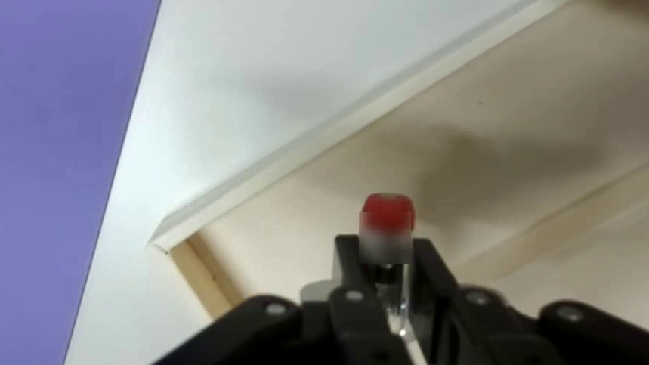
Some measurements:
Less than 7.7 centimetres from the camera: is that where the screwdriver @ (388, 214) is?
no
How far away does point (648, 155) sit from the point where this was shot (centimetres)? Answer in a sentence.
From where the picture was taken, point (648, 155) is about 24.4 centimetres away.
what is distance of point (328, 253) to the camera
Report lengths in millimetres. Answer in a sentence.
Measured from the camera, point (328, 253) is 242 millimetres away.
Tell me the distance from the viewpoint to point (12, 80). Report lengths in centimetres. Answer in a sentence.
Along the camera's viewing axis, point (12, 80) is 21.0 centimetres out.
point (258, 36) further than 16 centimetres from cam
yes
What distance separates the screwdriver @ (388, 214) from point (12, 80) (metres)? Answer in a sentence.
The screwdriver @ (388, 214) and point (12, 80) sit about 0.155 metres from each other.
